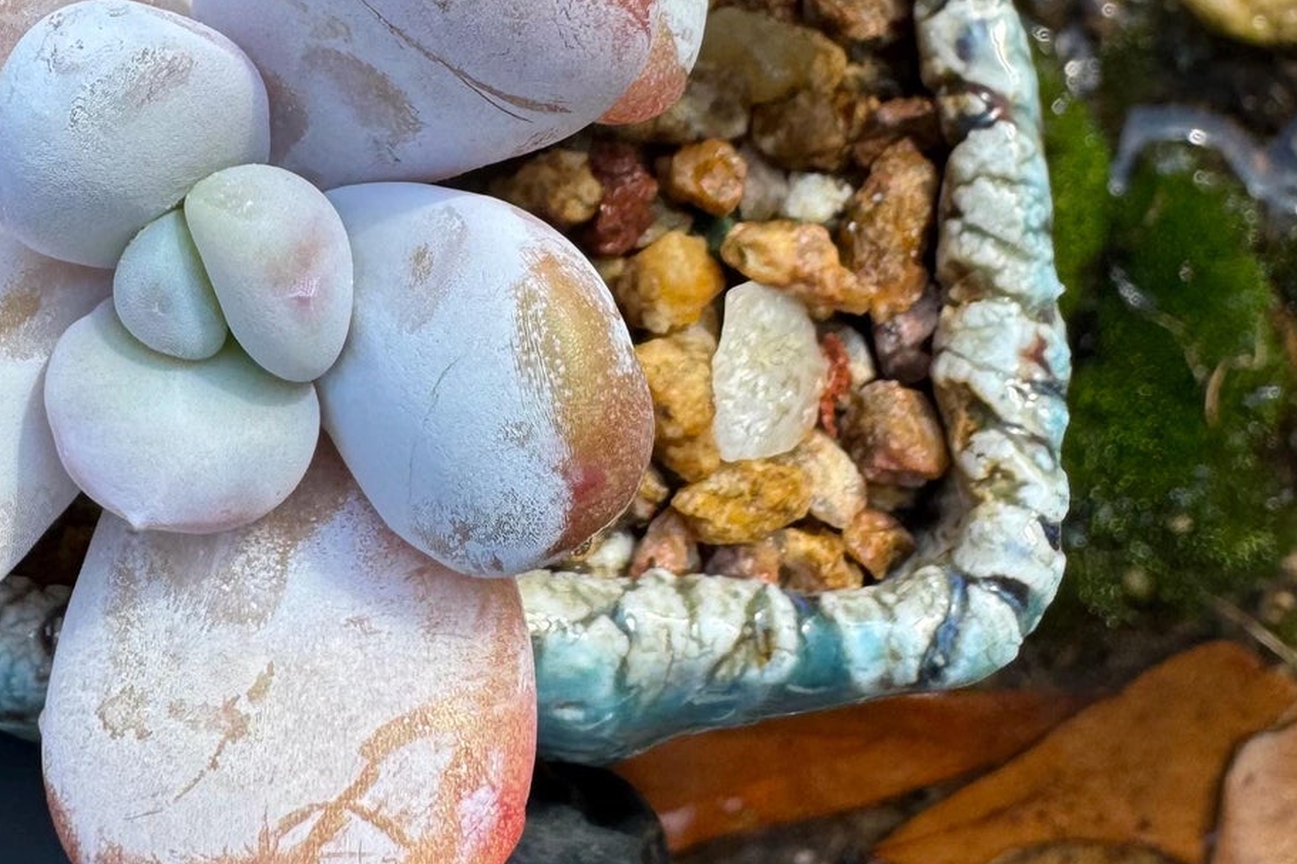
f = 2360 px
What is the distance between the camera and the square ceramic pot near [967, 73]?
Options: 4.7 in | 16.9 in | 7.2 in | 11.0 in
7.2 in
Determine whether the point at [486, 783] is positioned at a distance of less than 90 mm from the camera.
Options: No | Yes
No
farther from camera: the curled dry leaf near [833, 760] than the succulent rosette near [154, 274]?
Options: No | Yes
Yes
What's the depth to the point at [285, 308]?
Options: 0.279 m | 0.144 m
0.144 m
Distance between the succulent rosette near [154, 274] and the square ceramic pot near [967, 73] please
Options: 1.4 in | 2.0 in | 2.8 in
2.8 in
